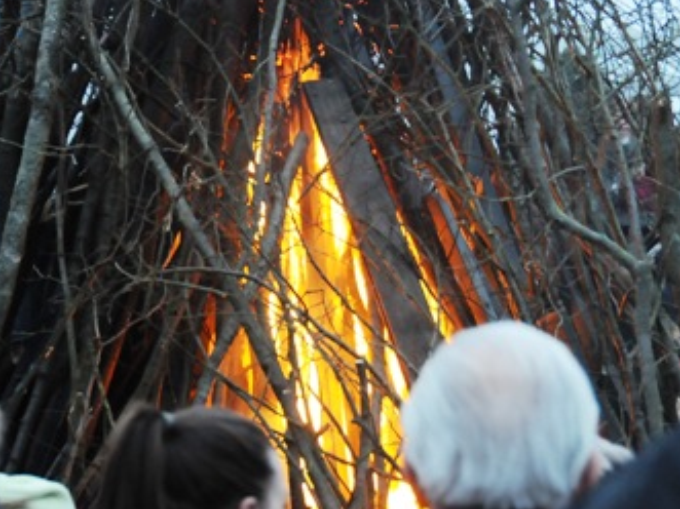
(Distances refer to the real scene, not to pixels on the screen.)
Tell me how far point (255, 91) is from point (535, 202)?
1342mm

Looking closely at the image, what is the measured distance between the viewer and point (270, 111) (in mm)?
7498

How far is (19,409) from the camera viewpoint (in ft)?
26.8

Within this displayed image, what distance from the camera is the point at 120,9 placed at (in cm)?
819

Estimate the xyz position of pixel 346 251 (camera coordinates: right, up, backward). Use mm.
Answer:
(28, 14, -7946)

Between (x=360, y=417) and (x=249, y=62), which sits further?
(x=249, y=62)

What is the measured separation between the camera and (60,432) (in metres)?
8.17

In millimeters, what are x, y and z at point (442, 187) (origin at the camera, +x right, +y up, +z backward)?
(457, 298, -7787)

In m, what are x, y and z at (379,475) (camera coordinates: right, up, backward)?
(0.15, -0.86, -6.81)

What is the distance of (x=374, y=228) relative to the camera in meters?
7.61

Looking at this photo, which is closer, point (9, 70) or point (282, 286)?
point (282, 286)

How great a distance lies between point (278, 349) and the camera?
754cm

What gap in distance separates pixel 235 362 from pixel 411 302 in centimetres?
101

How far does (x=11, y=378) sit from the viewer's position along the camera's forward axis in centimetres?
822

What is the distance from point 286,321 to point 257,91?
134cm

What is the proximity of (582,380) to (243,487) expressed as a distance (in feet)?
2.92

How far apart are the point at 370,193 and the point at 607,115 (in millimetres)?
1233

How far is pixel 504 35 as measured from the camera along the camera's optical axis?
738 centimetres

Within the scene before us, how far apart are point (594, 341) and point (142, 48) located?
8.37 feet

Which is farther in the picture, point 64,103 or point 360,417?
point 64,103

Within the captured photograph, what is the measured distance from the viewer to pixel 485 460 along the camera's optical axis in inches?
103
